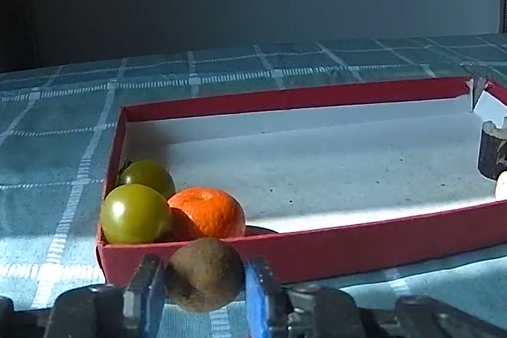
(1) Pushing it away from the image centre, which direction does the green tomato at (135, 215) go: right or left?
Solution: left
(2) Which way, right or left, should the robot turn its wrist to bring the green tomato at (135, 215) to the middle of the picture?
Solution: left
